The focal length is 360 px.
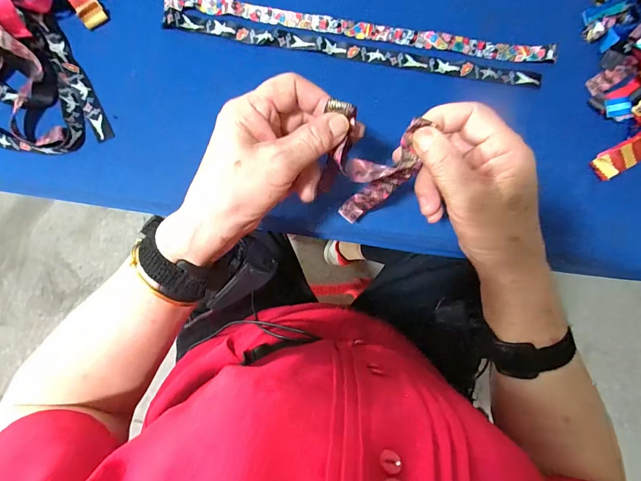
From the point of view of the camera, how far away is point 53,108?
1.299ft

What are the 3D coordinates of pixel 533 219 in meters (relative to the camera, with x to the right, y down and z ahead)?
(0.152, -0.015, 0.256)

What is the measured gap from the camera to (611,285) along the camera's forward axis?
1.075 m

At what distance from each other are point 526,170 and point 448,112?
69mm

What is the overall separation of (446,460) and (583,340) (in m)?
1.186

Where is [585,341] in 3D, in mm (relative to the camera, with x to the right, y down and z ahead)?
(815, 312, 1102)

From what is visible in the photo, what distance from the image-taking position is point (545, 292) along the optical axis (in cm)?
26.8

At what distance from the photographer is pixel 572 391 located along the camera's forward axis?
0.970ft

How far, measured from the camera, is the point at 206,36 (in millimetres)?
411

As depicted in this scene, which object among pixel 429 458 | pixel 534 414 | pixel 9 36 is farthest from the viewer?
pixel 9 36

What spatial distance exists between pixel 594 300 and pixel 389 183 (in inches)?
43.77

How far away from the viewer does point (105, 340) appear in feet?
0.890

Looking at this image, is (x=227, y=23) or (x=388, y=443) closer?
(x=388, y=443)

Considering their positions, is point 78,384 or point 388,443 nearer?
point 388,443

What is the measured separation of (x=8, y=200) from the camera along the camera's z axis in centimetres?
113.6

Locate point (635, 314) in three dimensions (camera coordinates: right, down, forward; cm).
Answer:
(97.7, 22.8, 111.2)

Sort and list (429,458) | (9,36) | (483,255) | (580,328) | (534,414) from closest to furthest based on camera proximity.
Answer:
(429,458) < (483,255) < (534,414) < (9,36) < (580,328)

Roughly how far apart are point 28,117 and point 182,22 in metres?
0.200

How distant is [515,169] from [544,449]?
0.242m

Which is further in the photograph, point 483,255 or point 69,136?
point 69,136

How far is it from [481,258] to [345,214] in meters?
0.146

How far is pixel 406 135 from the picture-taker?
0.267 metres

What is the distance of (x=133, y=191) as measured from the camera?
412 millimetres
